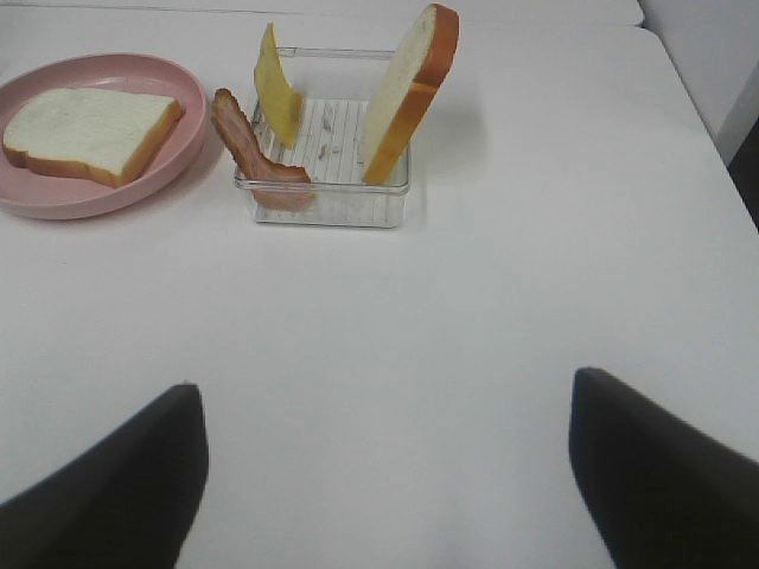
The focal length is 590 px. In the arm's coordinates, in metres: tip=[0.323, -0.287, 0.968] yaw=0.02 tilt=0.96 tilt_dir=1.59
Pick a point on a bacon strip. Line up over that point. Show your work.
Bacon strip: at (228, 117)
Going straight down, the gripper lands: below the image
Error right in the image ≈ -0.104 m
Error up in the image ≈ 0.291 m
Image right, in the arm's axes = (cos(yaw), sin(yaw)) = (cos(0.02), sin(0.02)) = (1.000, 0.020)
Image up, in the arm's axes = (-sin(yaw), cos(yaw)) = (-0.020, 1.000)
Move = error right × image right + error up × image up = -0.104 × (1.000, 0.020) + 0.291 × (-0.020, 1.000) = (-0.110, 0.289) m
Goal = tip + move = (0.323, -0.287) + (-0.110, 0.289) = (0.213, 0.002) m
Length of the move = √((-0.110)² + 0.289²) = 0.309 m
Lined up before moving (within 0.02 m)? 0.309 ≥ 0.02, so no
